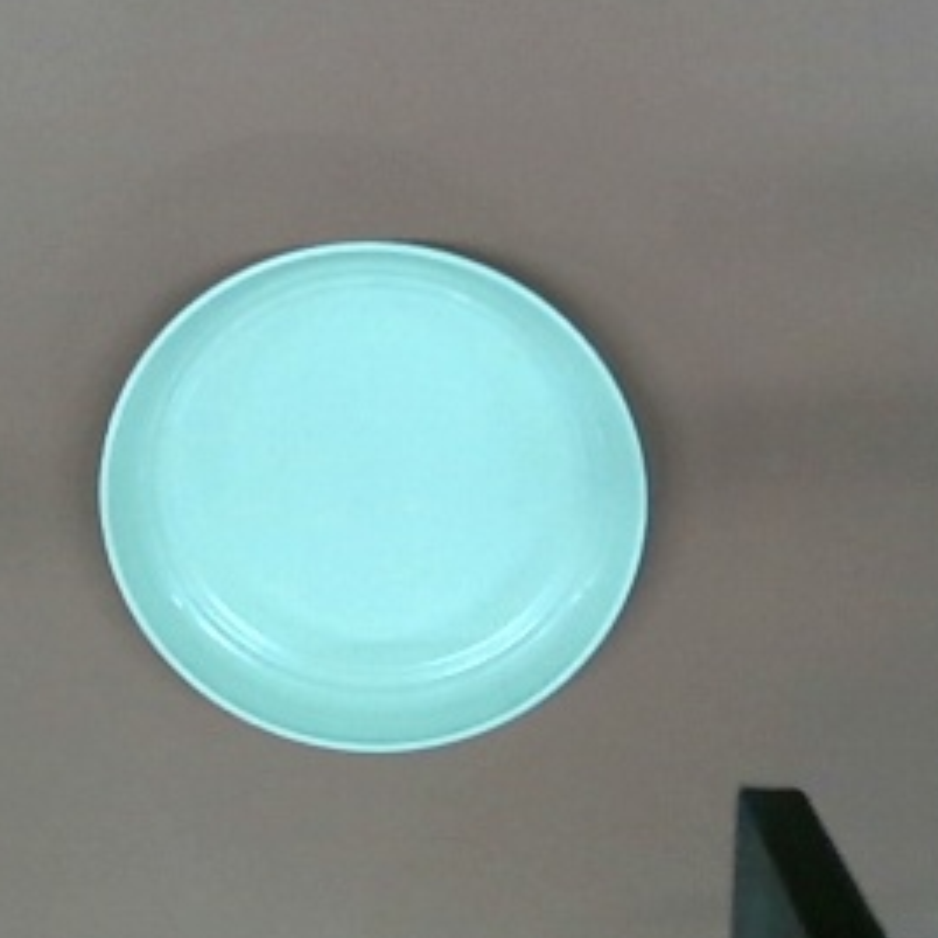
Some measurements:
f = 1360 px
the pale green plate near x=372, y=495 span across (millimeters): 202
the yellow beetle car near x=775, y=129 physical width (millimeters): no yellow beetle car visible
